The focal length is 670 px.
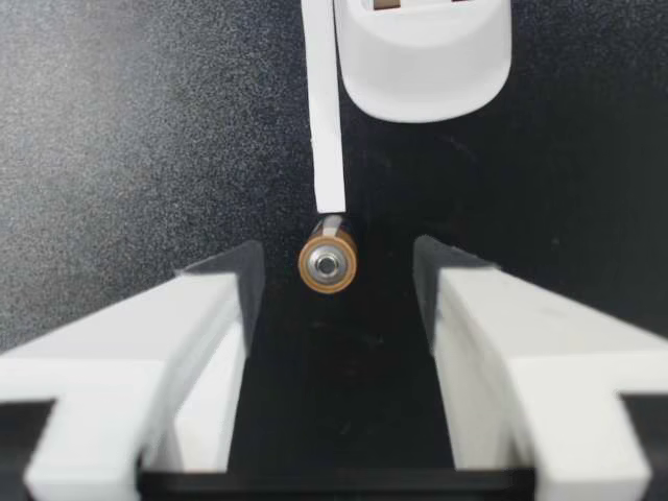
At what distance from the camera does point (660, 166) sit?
7.77 inches

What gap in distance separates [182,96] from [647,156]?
0.14 m

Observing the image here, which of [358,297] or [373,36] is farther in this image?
[358,297]

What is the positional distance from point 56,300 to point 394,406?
113mm

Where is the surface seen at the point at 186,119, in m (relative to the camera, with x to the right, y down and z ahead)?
(-0.044, -0.043, 0.202)

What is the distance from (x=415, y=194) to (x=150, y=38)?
3.63 inches

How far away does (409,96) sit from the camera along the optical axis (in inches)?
7.22

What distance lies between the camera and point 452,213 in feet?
0.66

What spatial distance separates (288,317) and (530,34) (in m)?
0.11

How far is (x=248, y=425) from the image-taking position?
0.22 meters

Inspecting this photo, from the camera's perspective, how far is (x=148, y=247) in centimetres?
20.8

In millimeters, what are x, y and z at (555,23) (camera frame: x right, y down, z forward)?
(65, -69, 192)

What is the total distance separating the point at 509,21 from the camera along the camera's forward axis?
17.7cm

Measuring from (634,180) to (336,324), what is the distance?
0.327 feet

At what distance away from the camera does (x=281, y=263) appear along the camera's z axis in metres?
0.21

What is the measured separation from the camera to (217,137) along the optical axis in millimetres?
202

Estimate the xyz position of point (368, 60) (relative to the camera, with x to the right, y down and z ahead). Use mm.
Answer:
(10, -54, 178)

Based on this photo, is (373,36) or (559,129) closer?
(373,36)

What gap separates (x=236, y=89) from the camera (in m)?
0.20
